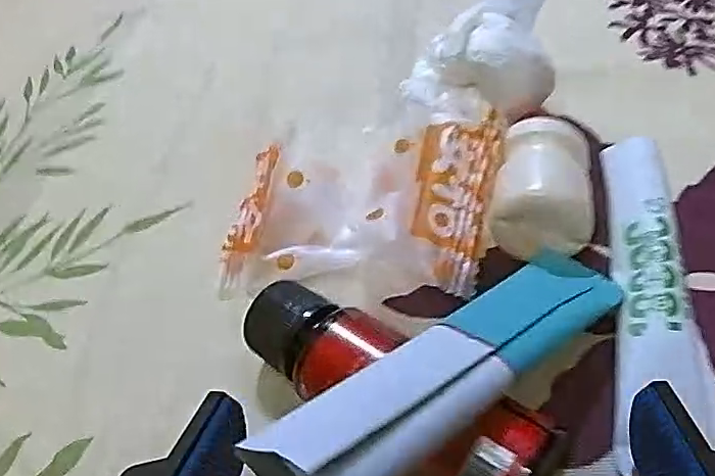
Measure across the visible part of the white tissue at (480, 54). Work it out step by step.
Actual span ≈ 3.6 cm
Opposite edges: (426, 49), (550, 61)
Span in the image = √((550 - 426)² + (61 - 49)²) = 125 px
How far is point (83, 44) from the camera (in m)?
0.248
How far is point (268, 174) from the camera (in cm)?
16.3
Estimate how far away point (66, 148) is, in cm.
19.8
